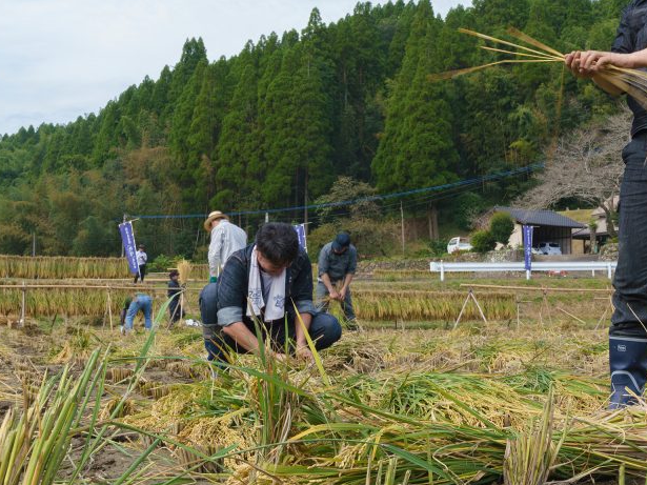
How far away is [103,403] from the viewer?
2.72 meters

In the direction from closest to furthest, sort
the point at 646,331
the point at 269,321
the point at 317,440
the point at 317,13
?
the point at 317,440
the point at 646,331
the point at 269,321
the point at 317,13

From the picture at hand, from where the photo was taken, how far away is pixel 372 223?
42.9 m

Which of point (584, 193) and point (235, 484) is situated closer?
point (235, 484)

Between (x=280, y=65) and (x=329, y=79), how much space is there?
492 centimetres

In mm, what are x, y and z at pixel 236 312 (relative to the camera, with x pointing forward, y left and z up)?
(3473, 370, -301)

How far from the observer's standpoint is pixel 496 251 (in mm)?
35443

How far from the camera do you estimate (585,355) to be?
11.3ft

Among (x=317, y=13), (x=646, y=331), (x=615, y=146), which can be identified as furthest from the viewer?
(x=317, y=13)

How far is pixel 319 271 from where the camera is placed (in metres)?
8.46

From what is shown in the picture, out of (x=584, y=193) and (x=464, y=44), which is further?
(x=464, y=44)

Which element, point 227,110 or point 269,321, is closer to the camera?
point 269,321

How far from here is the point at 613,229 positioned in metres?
37.8

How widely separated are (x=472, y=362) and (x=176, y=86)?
6490 centimetres

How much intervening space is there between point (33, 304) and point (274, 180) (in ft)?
107

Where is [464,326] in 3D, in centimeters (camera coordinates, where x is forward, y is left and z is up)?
(757, -136, -81)

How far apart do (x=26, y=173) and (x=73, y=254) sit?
1323 inches

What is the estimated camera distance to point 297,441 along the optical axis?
1.61m

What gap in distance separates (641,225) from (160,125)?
62940mm

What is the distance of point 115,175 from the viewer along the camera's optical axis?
5397cm

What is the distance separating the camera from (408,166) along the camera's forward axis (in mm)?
43286

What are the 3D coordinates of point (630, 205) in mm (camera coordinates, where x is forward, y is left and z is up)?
(2384, -960, 114)

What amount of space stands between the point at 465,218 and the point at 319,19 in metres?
19.8
